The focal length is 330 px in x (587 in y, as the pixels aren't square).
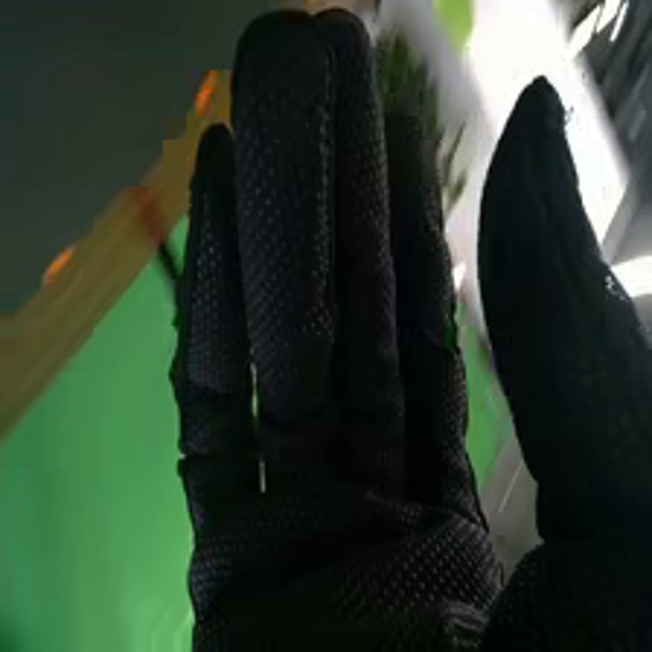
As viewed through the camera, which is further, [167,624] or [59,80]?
[167,624]

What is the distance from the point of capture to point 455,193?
9.619ft

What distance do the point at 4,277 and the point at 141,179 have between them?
0.108 meters

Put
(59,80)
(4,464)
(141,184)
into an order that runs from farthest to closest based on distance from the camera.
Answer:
(4,464) → (141,184) → (59,80)

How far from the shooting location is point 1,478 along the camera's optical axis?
41.13 inches

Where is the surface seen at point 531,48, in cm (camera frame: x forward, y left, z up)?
(266.5, -164.9, 127.0)

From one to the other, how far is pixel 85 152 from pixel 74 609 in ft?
4.013

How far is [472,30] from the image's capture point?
255.9 centimetres

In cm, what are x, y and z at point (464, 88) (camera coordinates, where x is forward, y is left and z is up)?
(278.4, -114.7, 112.6)

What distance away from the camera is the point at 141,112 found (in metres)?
0.260

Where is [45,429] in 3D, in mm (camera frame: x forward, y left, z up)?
(1080, 942, -197)

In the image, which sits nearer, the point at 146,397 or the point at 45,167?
the point at 45,167

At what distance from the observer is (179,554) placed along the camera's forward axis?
3.784 ft

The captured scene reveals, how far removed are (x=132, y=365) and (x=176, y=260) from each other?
2.916 ft

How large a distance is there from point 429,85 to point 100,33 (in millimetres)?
3045

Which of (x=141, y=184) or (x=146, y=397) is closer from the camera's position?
(x=141, y=184)

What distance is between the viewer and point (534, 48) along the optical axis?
2.680 meters

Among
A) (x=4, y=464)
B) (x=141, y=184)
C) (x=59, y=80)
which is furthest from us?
(x=4, y=464)

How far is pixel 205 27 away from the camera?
0.266 metres

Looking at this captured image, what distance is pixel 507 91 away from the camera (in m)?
2.683

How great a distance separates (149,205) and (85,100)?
12.8 cm

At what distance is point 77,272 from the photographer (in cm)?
30.0

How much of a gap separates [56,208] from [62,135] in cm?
4.4
